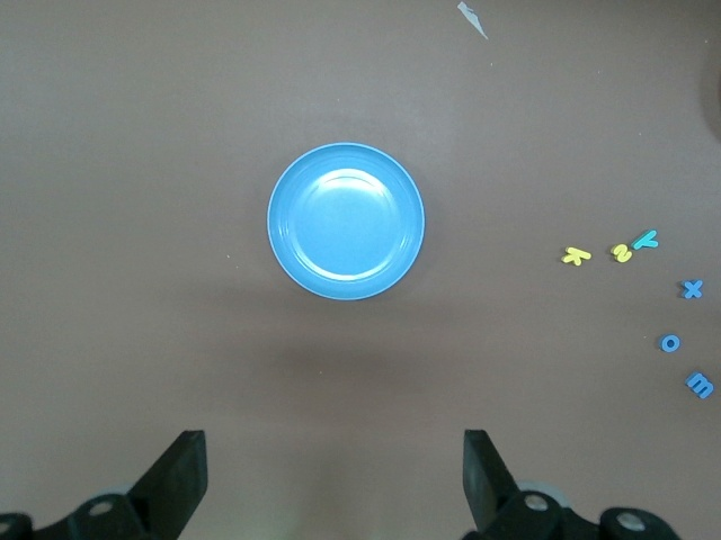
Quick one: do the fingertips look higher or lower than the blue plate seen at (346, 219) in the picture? In the picture, the fingertips appear lower than the blue plate seen at (346, 219).
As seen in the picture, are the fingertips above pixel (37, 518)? Yes.
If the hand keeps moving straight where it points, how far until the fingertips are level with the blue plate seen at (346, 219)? The blue plate seen at (346, 219): 16.2 inches.
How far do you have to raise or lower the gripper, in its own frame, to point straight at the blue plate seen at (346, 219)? The gripper should go 3.9 inches up.
